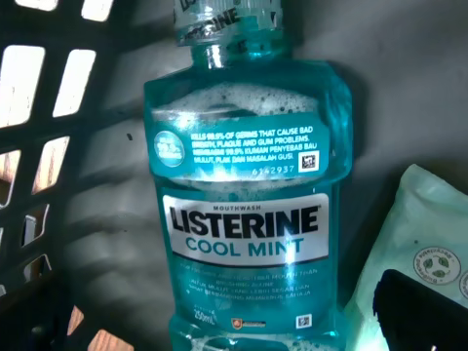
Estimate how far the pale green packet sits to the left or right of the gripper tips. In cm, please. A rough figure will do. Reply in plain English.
Close to 9 cm right.
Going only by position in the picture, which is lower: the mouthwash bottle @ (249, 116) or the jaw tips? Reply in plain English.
In the picture, the jaw tips appear lower than the mouthwash bottle @ (249, 116).
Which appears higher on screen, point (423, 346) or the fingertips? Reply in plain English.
The fingertips are higher in the image.
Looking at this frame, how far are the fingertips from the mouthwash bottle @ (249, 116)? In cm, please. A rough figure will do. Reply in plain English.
It measures 5 cm.
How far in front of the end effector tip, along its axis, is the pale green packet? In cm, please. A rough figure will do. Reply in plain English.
Still 2 cm.
